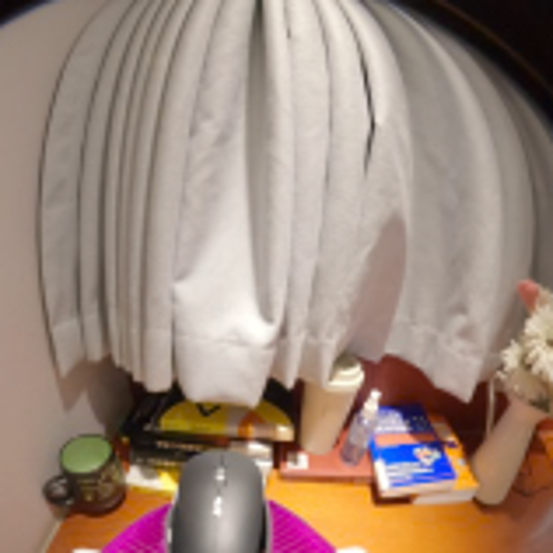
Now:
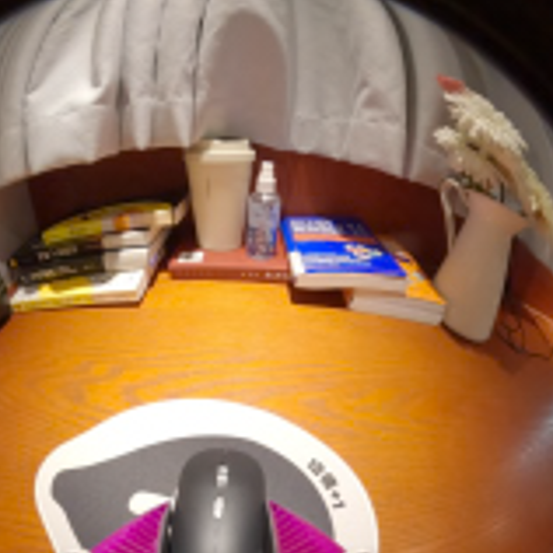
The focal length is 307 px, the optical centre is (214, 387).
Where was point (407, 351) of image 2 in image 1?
[447, 533]
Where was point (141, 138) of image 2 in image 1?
[292, 378]
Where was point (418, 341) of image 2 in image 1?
[455, 521]
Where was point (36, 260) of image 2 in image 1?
[154, 446]
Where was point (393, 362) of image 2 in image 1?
[438, 545]
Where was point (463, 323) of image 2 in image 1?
[488, 493]
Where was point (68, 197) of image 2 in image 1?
hidden
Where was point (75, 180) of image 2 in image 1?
hidden
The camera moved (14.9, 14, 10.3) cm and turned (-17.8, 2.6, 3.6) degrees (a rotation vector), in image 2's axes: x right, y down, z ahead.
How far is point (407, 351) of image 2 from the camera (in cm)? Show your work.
Same point in image 1: (447, 533)
Lens distortion: too large to triangulate
Estimated depth: about 30.7 cm
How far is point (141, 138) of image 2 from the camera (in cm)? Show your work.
Same point in image 1: (292, 378)
Lens distortion: too large to triangulate
Estimated depth: about 23.6 cm
